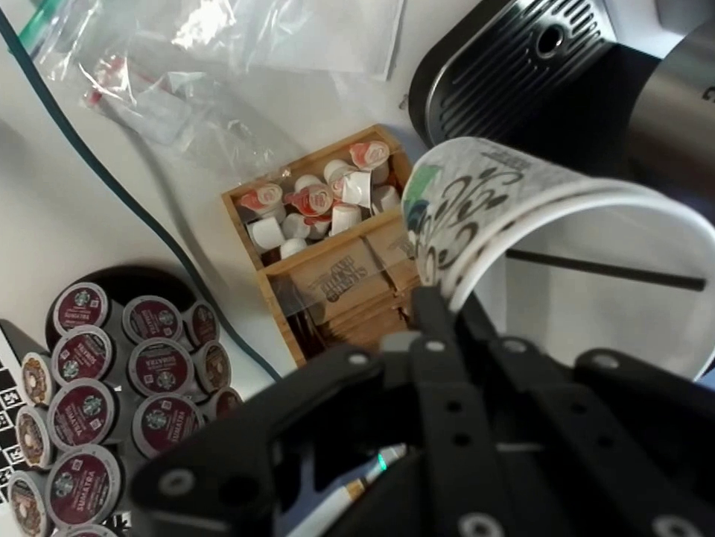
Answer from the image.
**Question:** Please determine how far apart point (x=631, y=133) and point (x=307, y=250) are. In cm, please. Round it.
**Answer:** 24 cm

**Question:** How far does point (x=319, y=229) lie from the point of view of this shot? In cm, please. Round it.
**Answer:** 52 cm

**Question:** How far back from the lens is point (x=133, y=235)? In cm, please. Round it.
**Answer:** 49 cm

